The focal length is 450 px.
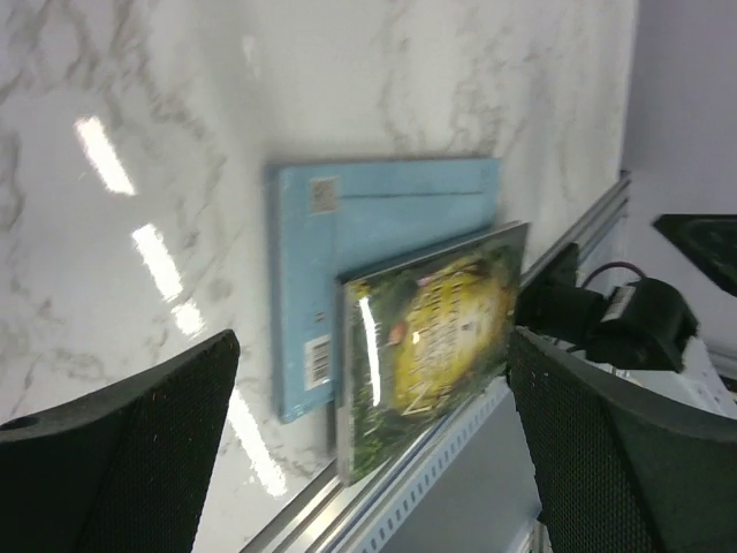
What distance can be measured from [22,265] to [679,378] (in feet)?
1.626

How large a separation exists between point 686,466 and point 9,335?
0.209m

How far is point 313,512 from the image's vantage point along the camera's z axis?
0.325 metres

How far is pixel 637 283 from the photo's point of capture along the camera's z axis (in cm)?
45.0

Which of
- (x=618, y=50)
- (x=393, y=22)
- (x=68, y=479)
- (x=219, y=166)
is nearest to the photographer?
(x=68, y=479)

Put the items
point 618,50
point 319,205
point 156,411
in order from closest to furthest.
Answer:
point 156,411 → point 319,205 → point 618,50

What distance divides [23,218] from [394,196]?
18.8cm

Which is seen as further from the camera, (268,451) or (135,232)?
(268,451)

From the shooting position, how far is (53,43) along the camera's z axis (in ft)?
0.509

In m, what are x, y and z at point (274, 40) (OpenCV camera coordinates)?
(-0.048, -0.113, 0.213)

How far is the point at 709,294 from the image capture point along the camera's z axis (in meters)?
0.692

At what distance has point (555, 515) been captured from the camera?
108 millimetres

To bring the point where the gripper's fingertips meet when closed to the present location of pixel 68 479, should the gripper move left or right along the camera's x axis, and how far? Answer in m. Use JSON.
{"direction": "left", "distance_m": 0.045}

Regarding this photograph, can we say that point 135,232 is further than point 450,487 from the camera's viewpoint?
No

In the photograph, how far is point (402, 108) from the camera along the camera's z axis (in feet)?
0.946

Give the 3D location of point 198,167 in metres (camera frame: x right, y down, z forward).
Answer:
(-0.080, -0.050, 0.203)

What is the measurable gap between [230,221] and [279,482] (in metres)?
0.176

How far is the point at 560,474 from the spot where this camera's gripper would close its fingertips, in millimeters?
69

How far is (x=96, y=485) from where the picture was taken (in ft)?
0.241

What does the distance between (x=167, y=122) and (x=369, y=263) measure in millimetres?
137

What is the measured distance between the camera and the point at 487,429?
514 millimetres

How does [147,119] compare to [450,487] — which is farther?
[450,487]

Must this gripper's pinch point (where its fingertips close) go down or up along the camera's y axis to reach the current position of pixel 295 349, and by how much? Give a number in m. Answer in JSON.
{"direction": "down", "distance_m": 0.022}

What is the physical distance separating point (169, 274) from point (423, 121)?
0.193 metres

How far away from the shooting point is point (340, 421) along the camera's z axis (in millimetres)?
290

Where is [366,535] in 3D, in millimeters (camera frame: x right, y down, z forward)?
(-7, 217, 379)

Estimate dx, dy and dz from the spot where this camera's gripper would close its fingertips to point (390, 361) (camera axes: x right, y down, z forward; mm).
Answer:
(12, 36, 148)
